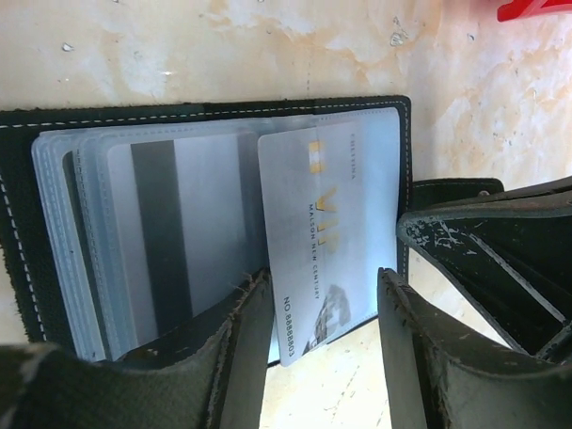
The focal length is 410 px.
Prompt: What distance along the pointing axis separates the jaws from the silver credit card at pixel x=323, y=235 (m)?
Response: roughly 0.018 metres

